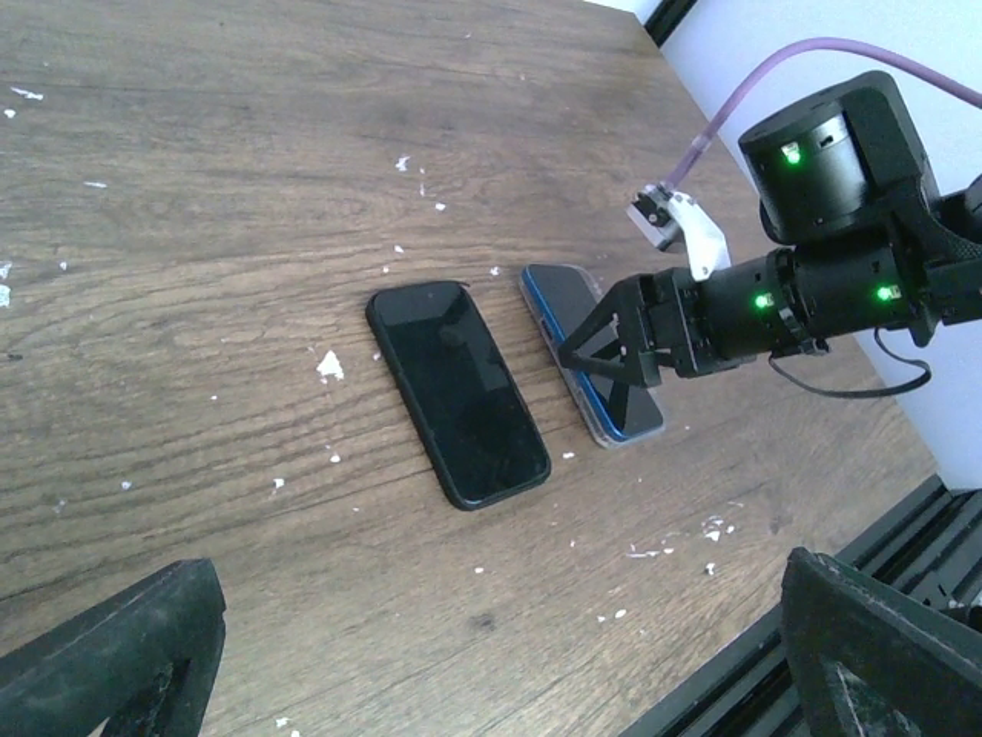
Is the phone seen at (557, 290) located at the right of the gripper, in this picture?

Yep.

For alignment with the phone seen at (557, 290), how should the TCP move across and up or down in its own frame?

5 cm right and 7 cm down.

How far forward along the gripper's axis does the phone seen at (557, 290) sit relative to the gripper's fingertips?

37 cm.

